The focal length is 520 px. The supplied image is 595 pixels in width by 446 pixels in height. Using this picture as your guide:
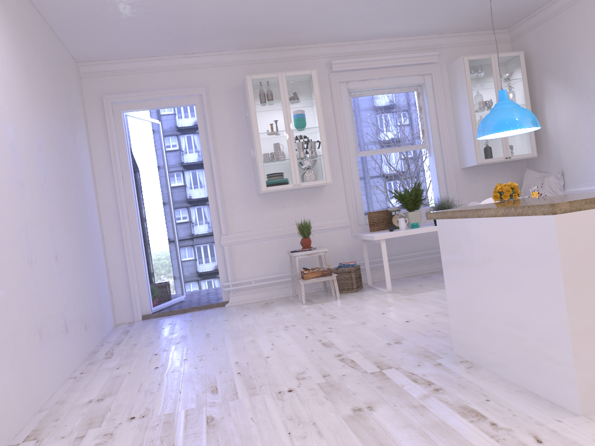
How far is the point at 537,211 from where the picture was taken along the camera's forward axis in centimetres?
211

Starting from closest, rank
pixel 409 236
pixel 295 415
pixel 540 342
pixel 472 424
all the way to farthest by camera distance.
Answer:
pixel 472 424, pixel 540 342, pixel 295 415, pixel 409 236

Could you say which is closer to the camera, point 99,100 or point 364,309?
point 364,309

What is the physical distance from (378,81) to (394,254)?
2.16 meters

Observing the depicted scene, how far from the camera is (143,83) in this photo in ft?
19.2

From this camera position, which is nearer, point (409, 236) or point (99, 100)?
point (99, 100)

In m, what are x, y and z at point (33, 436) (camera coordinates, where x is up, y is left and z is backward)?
(-1.09, 1.35, -2.64)

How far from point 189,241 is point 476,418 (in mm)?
7583

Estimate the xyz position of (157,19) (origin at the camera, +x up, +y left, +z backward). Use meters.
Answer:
(1.91, 1.31, -4.82)

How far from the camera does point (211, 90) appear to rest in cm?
600

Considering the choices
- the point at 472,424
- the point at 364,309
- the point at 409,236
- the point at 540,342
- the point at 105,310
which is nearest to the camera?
the point at 472,424

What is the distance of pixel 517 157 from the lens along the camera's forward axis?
627 cm

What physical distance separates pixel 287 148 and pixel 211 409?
359cm

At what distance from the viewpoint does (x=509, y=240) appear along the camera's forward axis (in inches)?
91.9

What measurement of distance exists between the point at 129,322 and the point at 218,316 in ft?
3.78

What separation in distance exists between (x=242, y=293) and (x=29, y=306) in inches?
121

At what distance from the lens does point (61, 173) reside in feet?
14.2

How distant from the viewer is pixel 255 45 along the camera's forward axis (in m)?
5.90

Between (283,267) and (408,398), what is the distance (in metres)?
3.76

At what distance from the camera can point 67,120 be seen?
4.81 metres

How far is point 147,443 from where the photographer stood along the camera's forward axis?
2.35m

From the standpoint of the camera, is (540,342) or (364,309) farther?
(364,309)

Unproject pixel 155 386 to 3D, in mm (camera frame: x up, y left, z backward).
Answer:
(-1019, 885, -3210)
